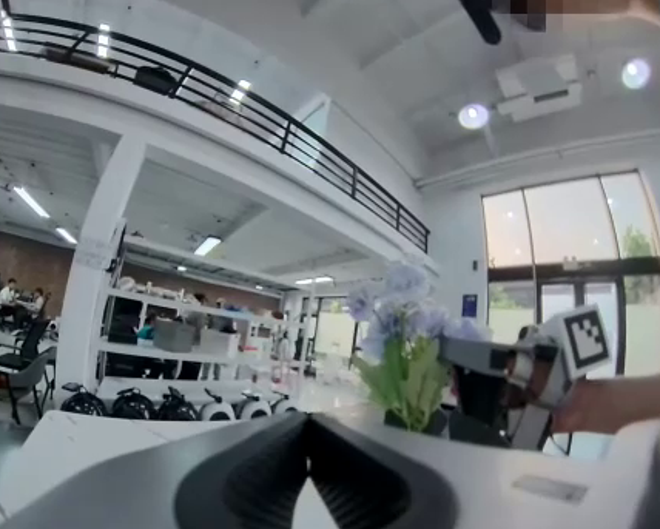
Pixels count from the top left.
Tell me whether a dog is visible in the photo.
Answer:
No, no dog is visible.
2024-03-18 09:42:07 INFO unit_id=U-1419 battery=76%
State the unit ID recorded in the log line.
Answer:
The unit ID is U-1419.
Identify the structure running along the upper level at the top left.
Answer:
A black railing
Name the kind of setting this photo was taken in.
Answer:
A large indoor workspace with a balcony
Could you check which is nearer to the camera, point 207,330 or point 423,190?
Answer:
point 207,330
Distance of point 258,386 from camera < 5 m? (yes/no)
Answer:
yes
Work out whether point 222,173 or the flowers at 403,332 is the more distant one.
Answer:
point 222,173
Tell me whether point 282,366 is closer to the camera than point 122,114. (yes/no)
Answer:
no
